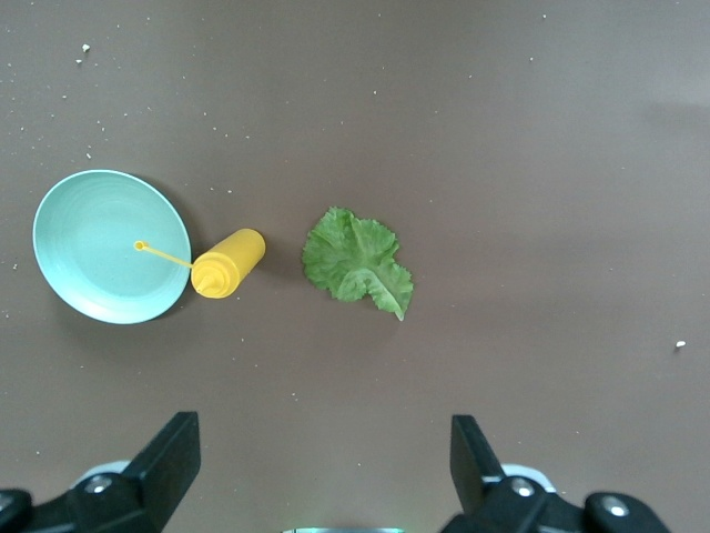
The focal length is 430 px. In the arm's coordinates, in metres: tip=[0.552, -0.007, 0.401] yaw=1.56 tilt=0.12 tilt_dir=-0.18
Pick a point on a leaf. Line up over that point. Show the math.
Leaf: pixel (348, 250)
Where the gripper would land: (352, 243)
Error right in the picture ≈ -0.004 m
Error up in the picture ≈ -0.009 m
Picture right, in the arm's axes = (cos(yaw), sin(yaw)) = (cos(1.56), sin(1.56)) = (0.011, 1.000)
Picture up, in the arm's axes = (-sin(yaw), cos(yaw)) = (-1.000, 0.011)
Move = error right × picture right + error up × picture up = -0.004 × (0.011, 1.000) + (-0.009) × (-1.000, 0.011) = (0.009, -0.004) m
Goal = tip + move = (0.552, -0.007) + (0.009, -0.004) = (0.561, -0.011) m
Distance to move = √(0.009² + (-0.004)²) = 0.010 m
Already lined up (within 0.02 m)? 0.010 < 0.02, so yes
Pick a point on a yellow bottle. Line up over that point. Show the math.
Yellow bottle: pixel (220, 269)
Where the gripper would land: (352, 243)
Error right in the picture ≈ -0.124 m
Error up in the picture ≈ 0.001 m
Picture right, in the arm's axes = (cos(yaw), sin(yaw)) = (cos(1.56), sin(1.56)) = (0.011, 1.000)
Picture up, in the arm's axes = (-sin(yaw), cos(yaw)) = (-1.000, 0.011)
Move = error right × picture right + error up × picture up = -0.124 × (0.011, 1.000) + 0.001 × (-1.000, 0.011) = (-0.002, -0.124) m
Goal = tip + move = (0.552, -0.007) + (-0.002, -0.124) = (0.550, -0.131) m
Distance to move = √((-0.002)² + (-0.124)²) = 0.124 m
Already lined up (within 0.02 m)? 0.124 ≥ 0.02, so no
